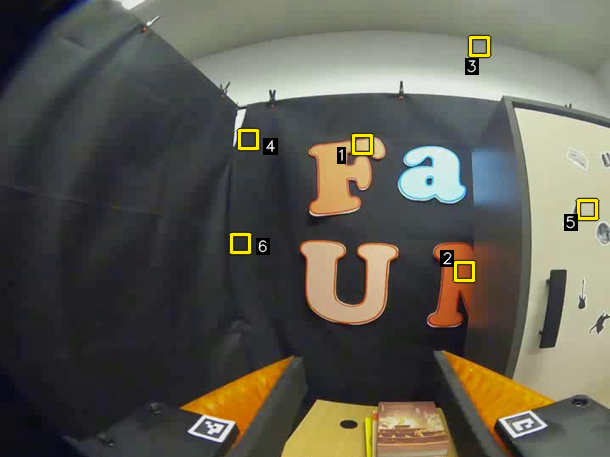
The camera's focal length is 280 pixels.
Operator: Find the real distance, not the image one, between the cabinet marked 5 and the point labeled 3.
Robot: Roughly 195.5 centimeters.
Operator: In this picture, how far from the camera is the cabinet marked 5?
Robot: Roughly 26.1 centimeters.
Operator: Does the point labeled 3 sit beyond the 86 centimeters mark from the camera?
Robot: Yes.
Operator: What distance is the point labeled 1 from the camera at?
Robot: Roughly 98.5 centimeters.
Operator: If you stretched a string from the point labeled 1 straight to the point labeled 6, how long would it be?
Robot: Roughly 64.3 centimeters.
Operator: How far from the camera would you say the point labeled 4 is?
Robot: Roughly 115.0 centimeters.
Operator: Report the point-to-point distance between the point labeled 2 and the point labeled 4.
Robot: Roughly 106.5 centimeters.
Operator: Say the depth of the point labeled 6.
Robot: Roughly 104.8 centimeters.
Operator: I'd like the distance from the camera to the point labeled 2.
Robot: Roughly 74.4 centimeters.
